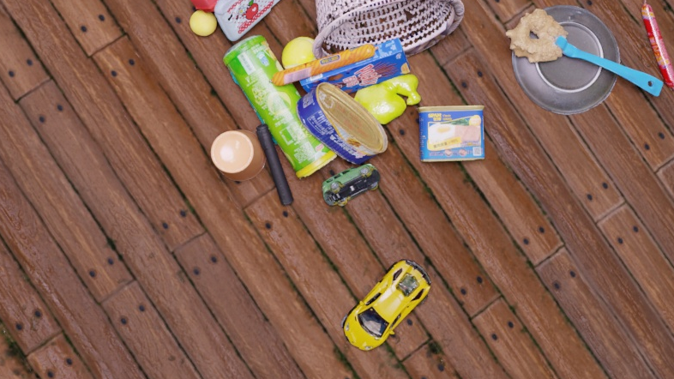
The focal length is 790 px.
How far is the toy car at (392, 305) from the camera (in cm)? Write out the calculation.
Edge pixels: (422, 267), (351, 345)
True size across the line of sight ≈ 15.7 cm
Apparent size = √((422 - 351)² + (345 - 267)²) = 105 px
Distance from the camera = focal length × true size / apparent size = 790 × 15.7 / 105 = 118.1 cm
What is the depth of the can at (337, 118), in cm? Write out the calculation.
Edge pixels: (307, 93), (378, 154)
True size across the line of sight ≈ 13.9 cm
Apparent size = √((378 - 307)² + (154 - 93)²) = 94 px
Distance from the camera = focal length × true size / apparent size = 790 × 13.9 / 94 = 116.8 cm
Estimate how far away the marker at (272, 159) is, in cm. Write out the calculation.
Edge pixels: (260, 124), (289, 205)
True size across the line of sight ≈ 12.8 cm
Apparent size = √((289 - 260)² + (205 - 124)²) = 86 px
Distance from the camera = focal length × true size / apparent size = 790 × 12.8 / 86 = 117.6 cm
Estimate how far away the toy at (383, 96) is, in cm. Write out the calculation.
Edge pixels: (355, 99), (418, 78)
True size across the line of sight ≈ 10.2 cm
Apparent size = √((418 - 355)² + (99 - 78)²) = 66 px
Distance from the camera = focal length × true size / apparent size = 790 × 10.2 / 66 = 122.1 cm
